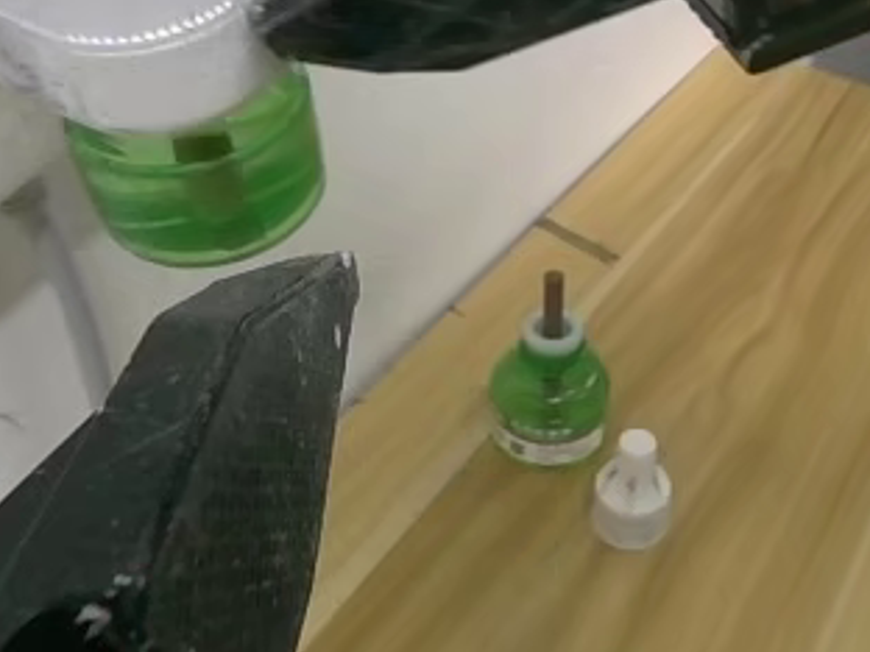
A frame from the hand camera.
The way the white cap seen at (628,494) must go, vertically in the frame, to land at the green liquid bottle is up.
Horizontal move in the image needed to bring the green liquid bottle to the white cap seen at (628,494): right.
Horizontally in the image, the green liquid bottle is, relative to the wick, to the left.
